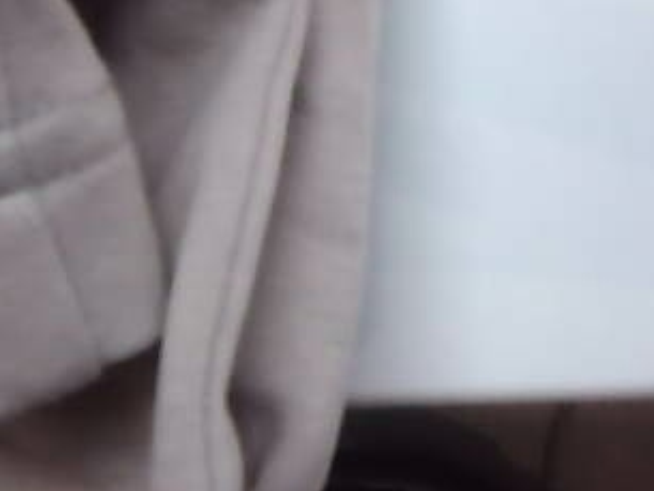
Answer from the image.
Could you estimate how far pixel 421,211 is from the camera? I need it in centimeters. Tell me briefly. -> Around 13.2 cm.
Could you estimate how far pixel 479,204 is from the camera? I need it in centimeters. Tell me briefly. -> Around 13.0 cm.
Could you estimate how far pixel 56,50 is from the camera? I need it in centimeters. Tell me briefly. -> Around 11.9 cm.
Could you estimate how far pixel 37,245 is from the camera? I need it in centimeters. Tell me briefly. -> Around 12.1 cm.
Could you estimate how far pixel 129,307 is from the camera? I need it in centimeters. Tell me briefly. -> Around 12.2 cm.
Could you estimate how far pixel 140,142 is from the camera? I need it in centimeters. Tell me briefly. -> Around 12.8 cm.
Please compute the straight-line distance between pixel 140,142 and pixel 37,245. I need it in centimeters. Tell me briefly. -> Roughly 1.9 cm in a straight line.
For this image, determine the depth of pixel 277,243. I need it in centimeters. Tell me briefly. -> Looks like 11.9 cm.
